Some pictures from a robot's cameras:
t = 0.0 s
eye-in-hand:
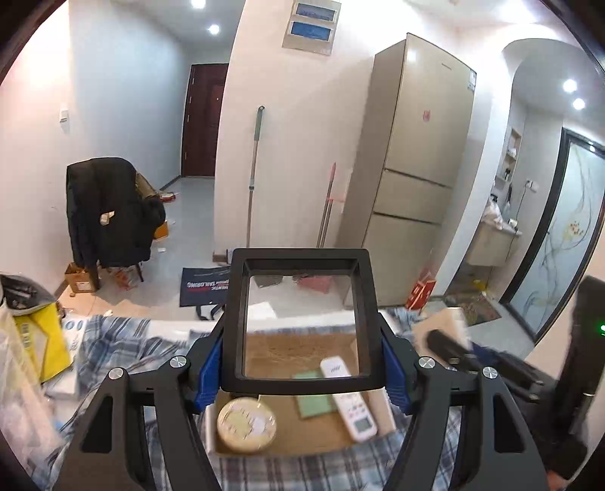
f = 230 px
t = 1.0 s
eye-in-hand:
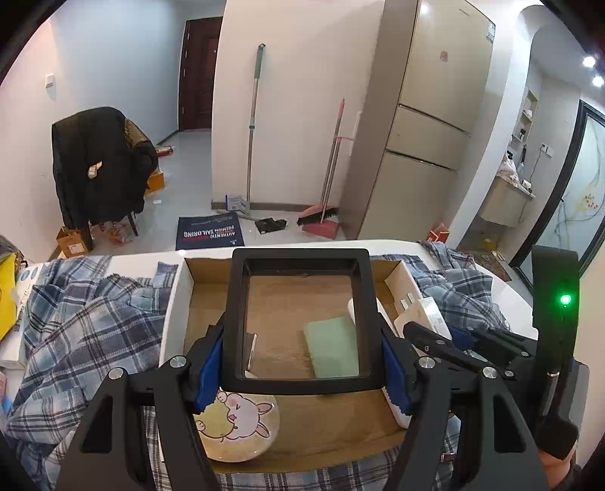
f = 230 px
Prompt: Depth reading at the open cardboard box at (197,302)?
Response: From the lens, the open cardboard box at (197,302) is about 21.6 centimeters away.

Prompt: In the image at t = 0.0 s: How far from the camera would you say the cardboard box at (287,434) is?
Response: The distance from the camera to the cardboard box at (287,434) is 24.2 centimeters.

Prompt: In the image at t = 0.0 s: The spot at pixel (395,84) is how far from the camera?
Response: Looking through the camera, the spot at pixel (395,84) is about 89.7 centimeters away.

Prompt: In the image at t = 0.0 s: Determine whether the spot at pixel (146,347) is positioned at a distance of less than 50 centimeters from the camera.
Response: Yep

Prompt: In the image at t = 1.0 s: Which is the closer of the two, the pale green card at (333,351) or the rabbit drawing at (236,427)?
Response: Depth-wise, of the pale green card at (333,351) and the rabbit drawing at (236,427), the nearer is the rabbit drawing.

